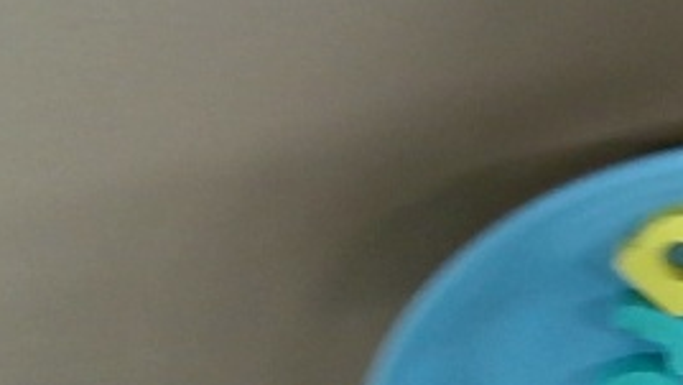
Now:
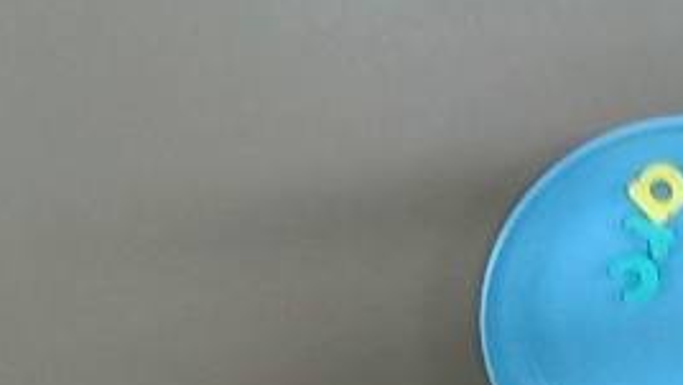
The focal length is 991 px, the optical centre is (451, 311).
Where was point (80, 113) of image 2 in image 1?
out of view
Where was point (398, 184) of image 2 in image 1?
[187, 263]
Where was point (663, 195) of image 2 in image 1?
out of view
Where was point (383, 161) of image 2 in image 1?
[150, 226]
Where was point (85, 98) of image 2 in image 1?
out of view
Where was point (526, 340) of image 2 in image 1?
out of view
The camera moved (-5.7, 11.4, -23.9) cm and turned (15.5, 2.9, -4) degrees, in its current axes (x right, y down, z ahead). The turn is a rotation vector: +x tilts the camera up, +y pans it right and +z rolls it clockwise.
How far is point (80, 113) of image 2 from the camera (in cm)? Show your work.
Match in image 1: out of view, so can't triangulate
Estimated depth ≈ 49.0 cm
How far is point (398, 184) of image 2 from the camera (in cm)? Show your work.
Match in image 1: (187, 263)
Lens distortion: small
With the camera's turn undone = (187, 263) rotated by (-15.5, -2.9, 4) degrees = (120, 515)
Parallax in y = 515 - 184 = 331 px
Pixels from centre = 515 - 311 = 204 px
Depth = (focal length · move down - pixels from centre · move ahead) / parallax = (991 · 11.4 - 204 · (-23.9)) / 331 = (11297.4 - (-4875.6)) / 331 = 16173 / 331 = 48.9 cm
